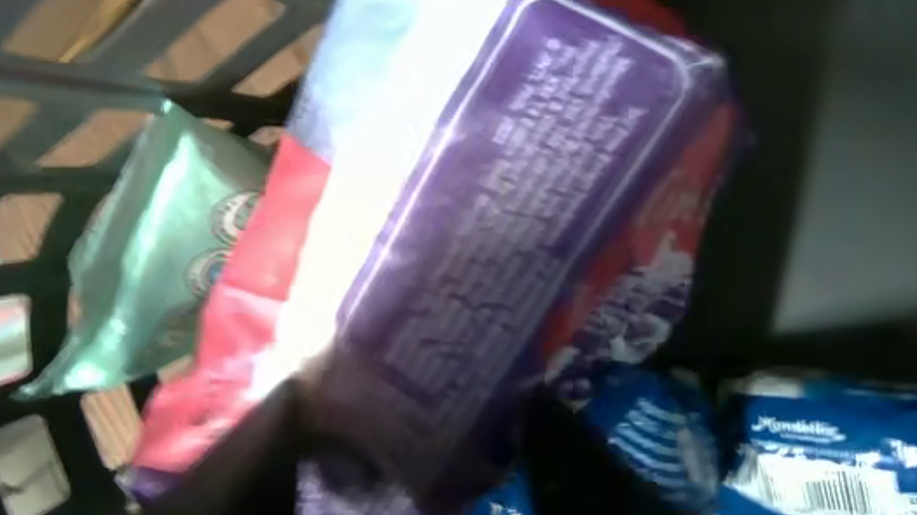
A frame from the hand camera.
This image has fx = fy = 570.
[request] Along the gripper frame's vertical axis, how far is the pale green packet at (152, 262) from where the gripper points (cm)? Answer in JSON. Count up as positive.
[reply] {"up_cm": 1.0}
[request] Checking: how far is the pale green packet at (152, 262) from my camera right now (cm)? Answer in JSON.
[reply] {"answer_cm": 11.9}
[request] Looking at this frame, how far are the fingertips from the purple packet at (528, 227) (cm)? Answer in JSON.
[reply] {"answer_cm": 4.4}
[request] From the wrist camera, does the pale green packet at (152, 262) show up left or right of the gripper? Answer in JSON.
[reply] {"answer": "left"}
